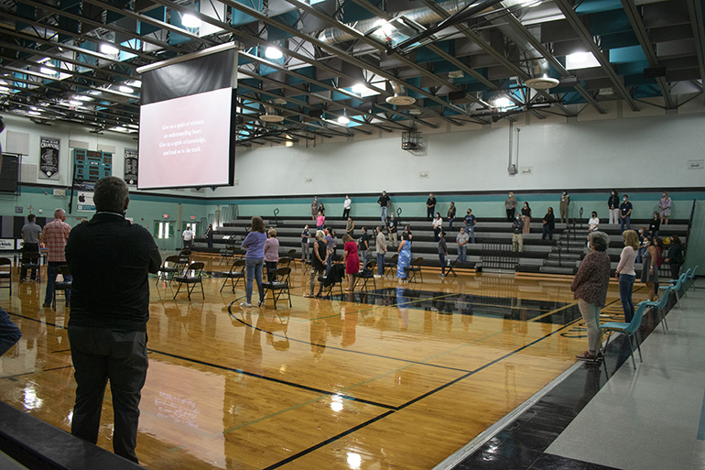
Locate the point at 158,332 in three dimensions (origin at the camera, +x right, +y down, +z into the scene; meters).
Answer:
(-2.68, 1.35, 6.77)

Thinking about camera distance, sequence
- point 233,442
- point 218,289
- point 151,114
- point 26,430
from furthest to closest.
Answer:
point 218,289, point 151,114, point 233,442, point 26,430

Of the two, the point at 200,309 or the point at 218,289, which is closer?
the point at 200,309

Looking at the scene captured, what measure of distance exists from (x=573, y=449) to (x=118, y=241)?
118 inches

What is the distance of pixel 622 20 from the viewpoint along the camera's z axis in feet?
33.8

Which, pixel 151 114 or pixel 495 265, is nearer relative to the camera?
pixel 151 114

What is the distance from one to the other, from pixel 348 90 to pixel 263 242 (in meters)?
9.87

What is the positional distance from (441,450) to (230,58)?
5.11 meters

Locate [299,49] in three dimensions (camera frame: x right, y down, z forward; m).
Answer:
(-1.40, -4.91, 12.98)

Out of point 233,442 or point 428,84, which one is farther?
point 428,84

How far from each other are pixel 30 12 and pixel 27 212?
15.2 meters

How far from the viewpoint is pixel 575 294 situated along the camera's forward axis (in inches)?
222

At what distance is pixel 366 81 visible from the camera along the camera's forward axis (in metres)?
14.9

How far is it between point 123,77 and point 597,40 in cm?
1352

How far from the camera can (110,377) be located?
2453 mm

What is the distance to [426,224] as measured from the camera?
21703 millimetres

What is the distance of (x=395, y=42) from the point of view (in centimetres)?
1126

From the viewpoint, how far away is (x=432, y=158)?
22.2 m

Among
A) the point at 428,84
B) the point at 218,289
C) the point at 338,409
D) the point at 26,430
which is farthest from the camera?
the point at 428,84

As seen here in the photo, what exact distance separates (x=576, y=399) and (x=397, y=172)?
19665 millimetres

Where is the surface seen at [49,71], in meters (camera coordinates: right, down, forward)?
(-9.88, -5.35, 15.95)

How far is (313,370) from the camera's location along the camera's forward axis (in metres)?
5.09

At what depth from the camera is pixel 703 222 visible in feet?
55.4
